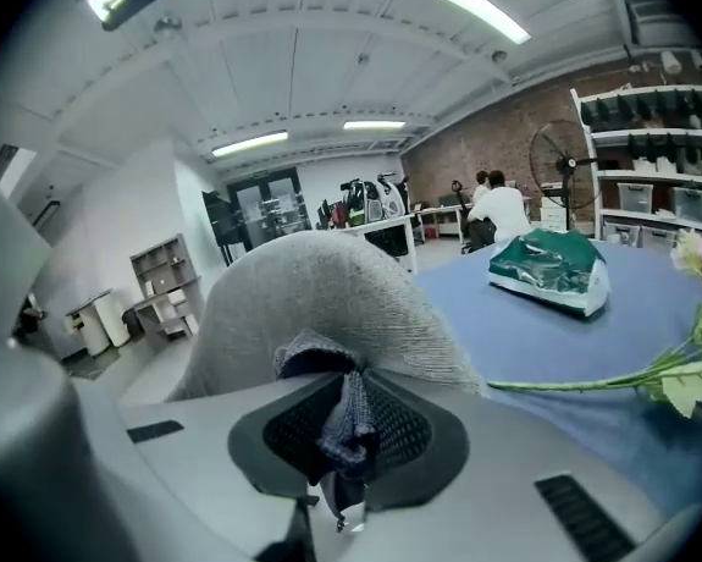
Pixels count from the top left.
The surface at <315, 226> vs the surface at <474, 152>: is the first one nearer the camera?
No.
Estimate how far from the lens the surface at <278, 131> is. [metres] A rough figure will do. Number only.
2.3
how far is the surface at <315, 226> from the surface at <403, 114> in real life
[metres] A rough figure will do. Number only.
3.5
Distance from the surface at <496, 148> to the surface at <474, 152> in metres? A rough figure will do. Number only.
0.5
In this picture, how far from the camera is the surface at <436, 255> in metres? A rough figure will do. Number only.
3.0
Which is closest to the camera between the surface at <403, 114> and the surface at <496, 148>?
surface at <496, 148>
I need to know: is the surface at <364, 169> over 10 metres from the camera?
No.
